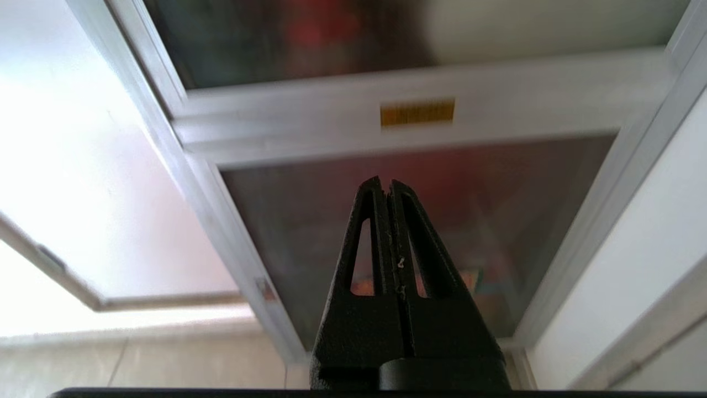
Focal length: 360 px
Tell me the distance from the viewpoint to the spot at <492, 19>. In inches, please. 14.8 in
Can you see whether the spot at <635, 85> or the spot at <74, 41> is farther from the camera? The spot at <74, 41>
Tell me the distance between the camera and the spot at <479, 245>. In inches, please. 25.1 in
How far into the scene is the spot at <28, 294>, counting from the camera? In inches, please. 42.8 in
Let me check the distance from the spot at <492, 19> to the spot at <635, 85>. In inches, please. 7.8 in
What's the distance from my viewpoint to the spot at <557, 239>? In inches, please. 24.6 in
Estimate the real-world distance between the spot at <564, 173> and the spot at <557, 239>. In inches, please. 6.3 in
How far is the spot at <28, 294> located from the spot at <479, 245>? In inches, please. 52.0 in
